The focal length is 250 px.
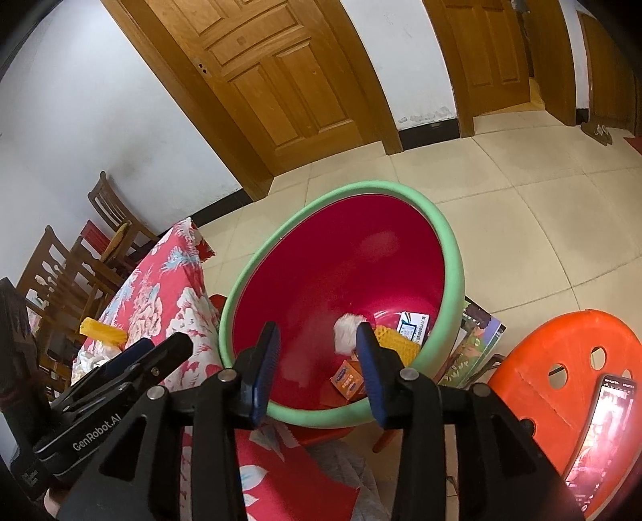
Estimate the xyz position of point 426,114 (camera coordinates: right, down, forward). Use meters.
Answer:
(0.555, -0.780, 1.013)

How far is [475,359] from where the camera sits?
32.4 cm

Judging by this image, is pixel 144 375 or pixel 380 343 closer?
pixel 144 375

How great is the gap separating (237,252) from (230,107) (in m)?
0.909

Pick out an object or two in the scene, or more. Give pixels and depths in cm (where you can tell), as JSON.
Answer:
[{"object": "orange plastic stool", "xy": [562, 360]}, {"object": "small orange box", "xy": [348, 380], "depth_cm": 33.6}, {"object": "phone", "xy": [602, 425]}, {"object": "white printed card", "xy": [413, 327], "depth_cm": 37.3}]

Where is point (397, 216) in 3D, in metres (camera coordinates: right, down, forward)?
(0.084, -0.053, 0.251)

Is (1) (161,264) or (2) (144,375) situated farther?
(1) (161,264)

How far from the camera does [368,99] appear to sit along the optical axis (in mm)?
985

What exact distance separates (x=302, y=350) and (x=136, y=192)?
6.332ft

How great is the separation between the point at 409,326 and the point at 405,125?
1131mm

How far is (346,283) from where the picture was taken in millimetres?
384

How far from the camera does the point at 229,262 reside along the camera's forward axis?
1.298 metres

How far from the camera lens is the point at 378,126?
1.101 metres

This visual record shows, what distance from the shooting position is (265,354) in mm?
92

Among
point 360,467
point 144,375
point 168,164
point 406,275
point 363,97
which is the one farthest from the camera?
point 168,164

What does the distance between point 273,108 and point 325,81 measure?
1.150 ft

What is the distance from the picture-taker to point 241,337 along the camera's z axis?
259 mm

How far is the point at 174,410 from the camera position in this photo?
6.1 cm
